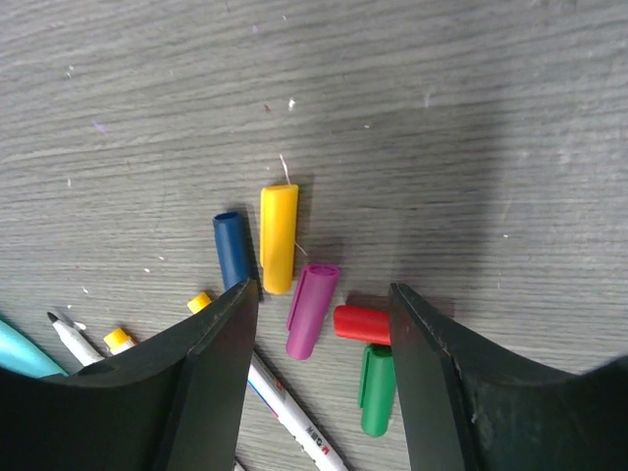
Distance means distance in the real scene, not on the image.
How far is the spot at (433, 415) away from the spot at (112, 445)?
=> 5.9 cm
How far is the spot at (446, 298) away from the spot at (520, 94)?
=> 6.9 cm
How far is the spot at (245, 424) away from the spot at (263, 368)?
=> 4.5 cm
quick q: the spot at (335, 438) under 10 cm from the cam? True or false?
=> false
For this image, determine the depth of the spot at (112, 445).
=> 5.6 cm
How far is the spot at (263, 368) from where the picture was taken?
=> 18.2 cm
